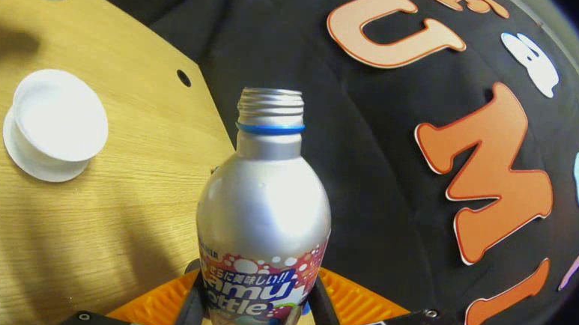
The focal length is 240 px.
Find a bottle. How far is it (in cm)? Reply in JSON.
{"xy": [264, 218], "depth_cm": 8.6}
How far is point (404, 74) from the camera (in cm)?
39.0
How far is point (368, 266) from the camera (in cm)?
40.0
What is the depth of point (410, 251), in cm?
36.2
